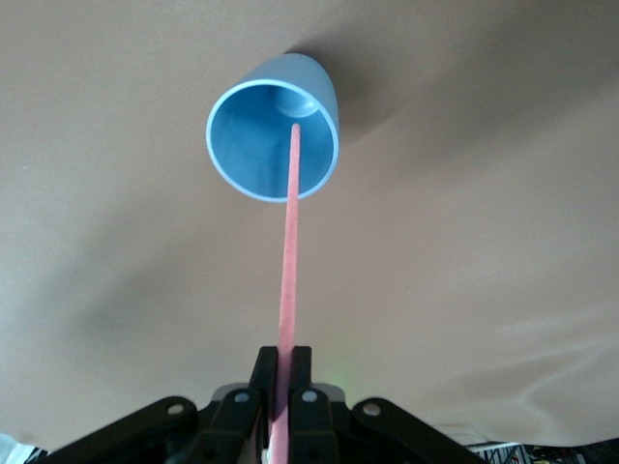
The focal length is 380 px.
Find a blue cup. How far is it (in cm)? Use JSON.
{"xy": [244, 108], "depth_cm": 26.1}
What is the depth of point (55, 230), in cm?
43.2
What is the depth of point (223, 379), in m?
0.605
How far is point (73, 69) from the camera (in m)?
0.309
